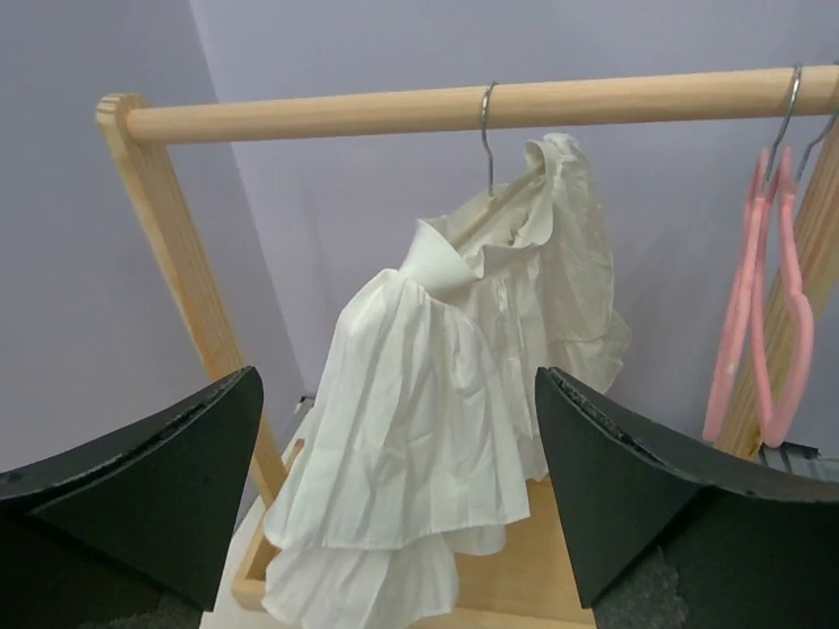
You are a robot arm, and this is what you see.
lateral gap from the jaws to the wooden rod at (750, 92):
0.20 metres right
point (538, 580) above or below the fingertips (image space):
below
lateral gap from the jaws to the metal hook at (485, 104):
0.05 metres right
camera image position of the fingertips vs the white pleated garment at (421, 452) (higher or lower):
higher
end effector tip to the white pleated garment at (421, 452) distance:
0.22 metres
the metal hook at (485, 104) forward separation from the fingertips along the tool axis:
0.25 metres
